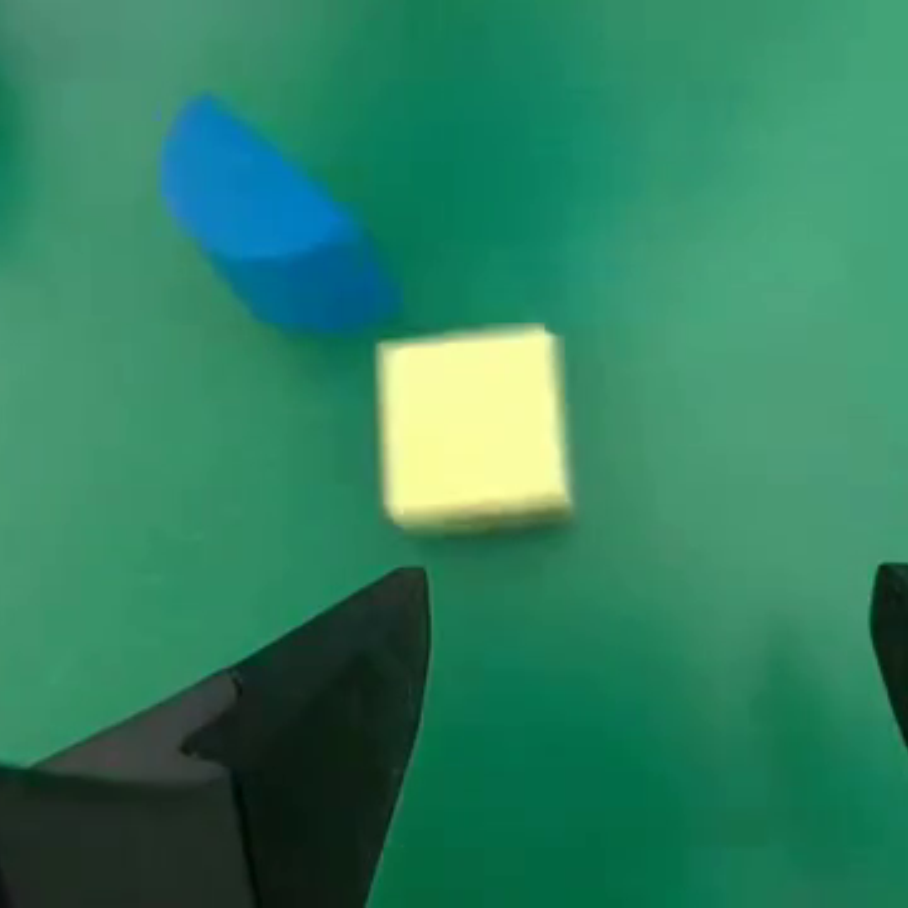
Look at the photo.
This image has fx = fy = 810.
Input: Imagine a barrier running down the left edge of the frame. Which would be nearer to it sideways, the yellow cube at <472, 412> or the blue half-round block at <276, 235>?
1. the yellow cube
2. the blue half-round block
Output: 2. the blue half-round block
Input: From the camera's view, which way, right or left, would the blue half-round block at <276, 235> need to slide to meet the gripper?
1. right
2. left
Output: 1. right
